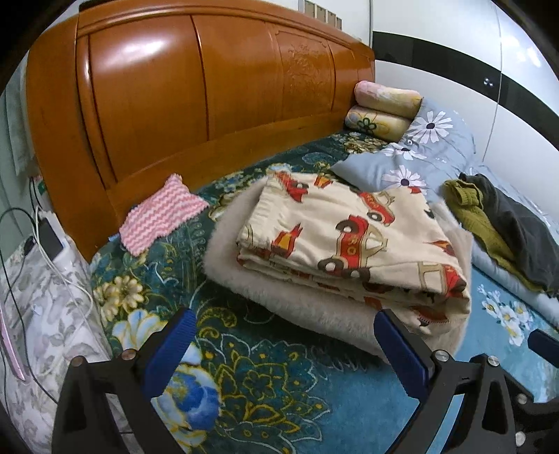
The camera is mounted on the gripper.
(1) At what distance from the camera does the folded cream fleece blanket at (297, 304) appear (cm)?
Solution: Estimated at 21.1 cm.
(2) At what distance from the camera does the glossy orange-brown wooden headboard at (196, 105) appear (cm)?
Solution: Estimated at 41.7 cm.
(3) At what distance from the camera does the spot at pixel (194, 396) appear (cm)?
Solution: Estimated at 20.0 cm.
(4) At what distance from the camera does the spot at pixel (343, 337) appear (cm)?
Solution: Estimated at 20.6 cm.
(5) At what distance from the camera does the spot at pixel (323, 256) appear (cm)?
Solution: Estimated at 19.2 cm.
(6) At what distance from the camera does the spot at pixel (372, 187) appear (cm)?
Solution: Estimated at 51.4 cm.
